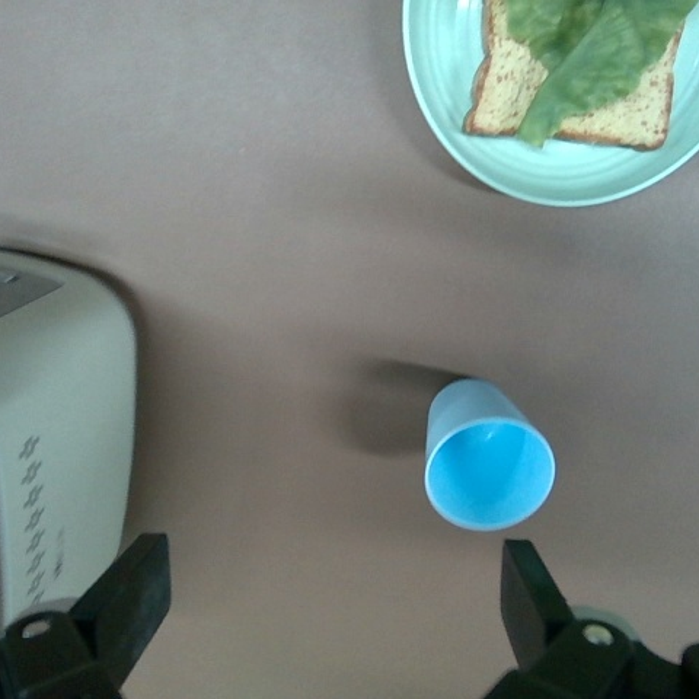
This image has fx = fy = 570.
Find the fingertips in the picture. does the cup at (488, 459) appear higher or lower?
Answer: Higher
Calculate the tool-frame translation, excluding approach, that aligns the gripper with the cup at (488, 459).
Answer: 9.3 cm to the right; 3.2 cm down
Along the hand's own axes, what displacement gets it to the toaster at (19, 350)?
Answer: 15.3 cm to the left; 5.6 cm up; 10.1 cm forward
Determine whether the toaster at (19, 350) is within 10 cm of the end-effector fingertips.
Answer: No
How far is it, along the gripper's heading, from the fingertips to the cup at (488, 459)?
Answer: Roughly 23.4 cm
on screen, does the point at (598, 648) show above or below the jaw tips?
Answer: Below
